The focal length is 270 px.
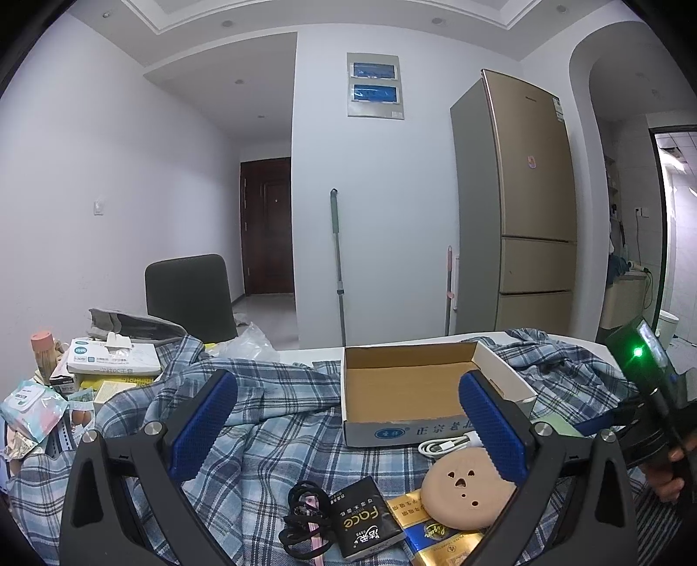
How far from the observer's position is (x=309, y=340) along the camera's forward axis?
5.060 ft

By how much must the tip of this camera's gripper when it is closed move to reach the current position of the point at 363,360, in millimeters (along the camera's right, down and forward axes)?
(25, 72, 293)

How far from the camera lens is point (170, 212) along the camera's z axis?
1948 millimetres

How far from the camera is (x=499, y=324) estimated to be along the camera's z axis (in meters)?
1.062

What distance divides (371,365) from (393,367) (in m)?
0.038

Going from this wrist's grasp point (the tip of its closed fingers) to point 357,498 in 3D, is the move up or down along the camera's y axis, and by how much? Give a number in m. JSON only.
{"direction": "down", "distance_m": 0.125}

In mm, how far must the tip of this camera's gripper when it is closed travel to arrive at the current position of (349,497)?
132

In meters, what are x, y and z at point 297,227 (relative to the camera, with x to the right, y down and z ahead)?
(-0.273, -0.361, 1.407)

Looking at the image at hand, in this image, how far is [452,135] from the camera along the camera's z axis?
1.316m

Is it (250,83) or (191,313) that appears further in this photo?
(250,83)

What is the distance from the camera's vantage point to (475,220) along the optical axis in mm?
1227

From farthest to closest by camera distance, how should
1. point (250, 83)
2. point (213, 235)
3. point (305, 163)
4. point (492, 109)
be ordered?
point (213, 235) → point (250, 83) → point (305, 163) → point (492, 109)

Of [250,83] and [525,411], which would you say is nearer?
[525,411]

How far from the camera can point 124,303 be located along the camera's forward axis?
1377 millimetres

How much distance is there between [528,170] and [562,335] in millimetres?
871

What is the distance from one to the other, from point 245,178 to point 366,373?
4.157m

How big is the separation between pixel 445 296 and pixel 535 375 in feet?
3.986

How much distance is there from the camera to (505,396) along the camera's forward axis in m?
0.319

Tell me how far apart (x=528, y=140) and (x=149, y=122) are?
255.9 centimetres

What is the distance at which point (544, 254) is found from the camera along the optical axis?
988mm

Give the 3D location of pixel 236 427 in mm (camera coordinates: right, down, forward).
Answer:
(-129, 155, 262)

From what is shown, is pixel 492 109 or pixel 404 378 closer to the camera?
pixel 404 378

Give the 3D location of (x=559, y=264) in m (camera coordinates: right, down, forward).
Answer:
(1.033, -0.146, 1.002)

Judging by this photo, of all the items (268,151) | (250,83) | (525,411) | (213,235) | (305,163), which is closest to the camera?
(525,411)

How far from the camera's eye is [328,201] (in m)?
1.386

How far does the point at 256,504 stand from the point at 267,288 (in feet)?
13.443

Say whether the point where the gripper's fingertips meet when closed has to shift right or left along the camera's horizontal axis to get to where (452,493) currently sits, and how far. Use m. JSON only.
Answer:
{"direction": "right", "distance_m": 0.081}
